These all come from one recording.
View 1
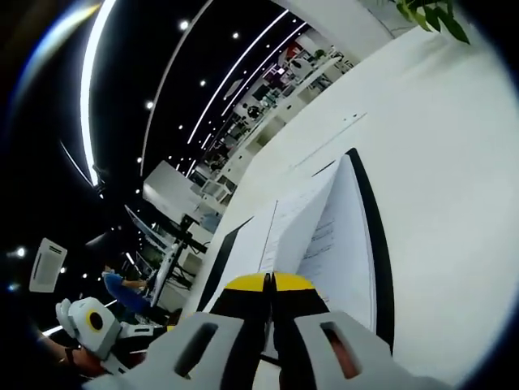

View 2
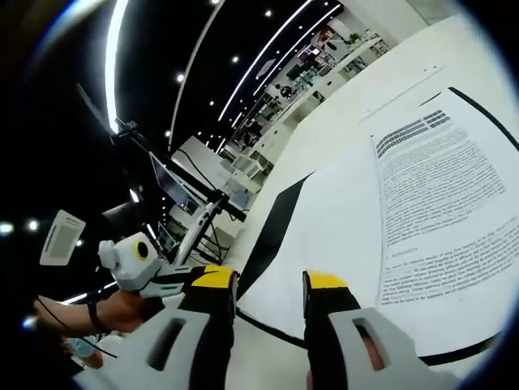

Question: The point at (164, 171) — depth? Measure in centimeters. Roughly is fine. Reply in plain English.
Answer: Depth: 44 centimeters.

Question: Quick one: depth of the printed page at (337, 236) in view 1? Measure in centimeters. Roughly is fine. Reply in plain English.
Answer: Depth: 19 centimeters.

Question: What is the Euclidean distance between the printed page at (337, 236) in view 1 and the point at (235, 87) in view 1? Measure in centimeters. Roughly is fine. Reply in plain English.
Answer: 646 centimeters

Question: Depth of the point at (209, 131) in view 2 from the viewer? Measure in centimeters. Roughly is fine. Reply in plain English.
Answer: The point at (209, 131) in view 2 sits about 517 centimeters away.

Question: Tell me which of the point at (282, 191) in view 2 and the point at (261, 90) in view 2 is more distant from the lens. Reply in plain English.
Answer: That would be the point at (261, 90) in view 2.

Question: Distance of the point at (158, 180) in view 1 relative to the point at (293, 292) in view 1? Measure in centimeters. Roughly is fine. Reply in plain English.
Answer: roughly 516 centimeters

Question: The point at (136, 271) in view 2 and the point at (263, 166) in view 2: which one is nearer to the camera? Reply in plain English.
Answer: The point at (136, 271) in view 2 is the nearer one.

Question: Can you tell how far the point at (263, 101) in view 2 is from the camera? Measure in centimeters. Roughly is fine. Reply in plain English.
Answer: Roughly 488 centimeters from the viewpoint.

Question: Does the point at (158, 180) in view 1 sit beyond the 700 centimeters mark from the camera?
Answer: no

